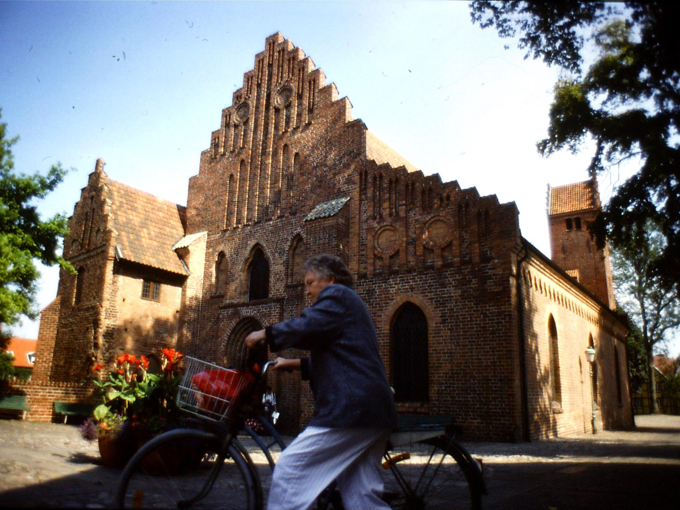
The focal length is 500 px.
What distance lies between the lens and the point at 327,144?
1677 cm

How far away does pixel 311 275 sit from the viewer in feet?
10.4

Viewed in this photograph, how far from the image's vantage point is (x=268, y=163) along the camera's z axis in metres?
18.2

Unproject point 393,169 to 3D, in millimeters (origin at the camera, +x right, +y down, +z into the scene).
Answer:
(1586, -2531, 14818)

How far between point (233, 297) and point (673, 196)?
44.3ft

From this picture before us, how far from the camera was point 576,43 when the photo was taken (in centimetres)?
510

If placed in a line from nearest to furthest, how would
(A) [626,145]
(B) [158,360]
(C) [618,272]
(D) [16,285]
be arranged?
(A) [626,145] → (D) [16,285] → (B) [158,360] → (C) [618,272]

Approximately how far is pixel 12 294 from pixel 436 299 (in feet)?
32.2

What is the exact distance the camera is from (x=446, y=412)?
12.4 meters

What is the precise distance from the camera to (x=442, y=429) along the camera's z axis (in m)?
3.53

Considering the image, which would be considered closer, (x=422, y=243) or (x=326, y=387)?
(x=326, y=387)

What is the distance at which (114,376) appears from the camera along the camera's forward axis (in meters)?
7.23

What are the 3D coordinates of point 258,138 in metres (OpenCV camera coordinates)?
(-3.03, -4.33, 18.74)

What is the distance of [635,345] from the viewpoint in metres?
36.0

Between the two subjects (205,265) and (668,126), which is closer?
(668,126)

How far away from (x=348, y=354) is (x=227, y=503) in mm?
1201

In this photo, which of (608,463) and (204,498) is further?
(608,463)

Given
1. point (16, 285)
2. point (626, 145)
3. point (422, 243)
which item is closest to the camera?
point (626, 145)

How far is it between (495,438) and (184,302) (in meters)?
11.6

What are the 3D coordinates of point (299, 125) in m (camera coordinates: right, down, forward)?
(-1.45, -4.59, 17.83)

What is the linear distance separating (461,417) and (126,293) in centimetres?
1150

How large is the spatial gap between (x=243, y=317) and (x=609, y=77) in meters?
13.5

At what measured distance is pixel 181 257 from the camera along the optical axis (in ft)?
61.0
